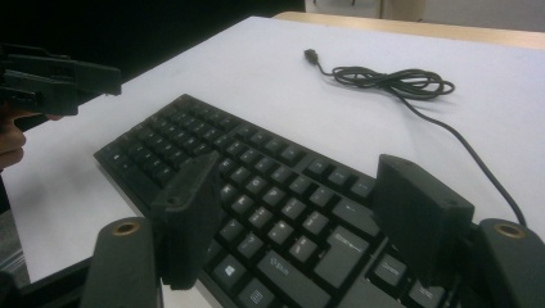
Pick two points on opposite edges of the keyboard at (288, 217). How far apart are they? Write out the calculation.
Real span ≈ 12.6 cm
Edges: (207, 288), (347, 167)
Apparent span = √((347 - 207)² + (288 - 167)²) = 185 px
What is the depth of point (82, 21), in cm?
46.4
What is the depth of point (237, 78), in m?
0.40
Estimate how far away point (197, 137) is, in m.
0.28
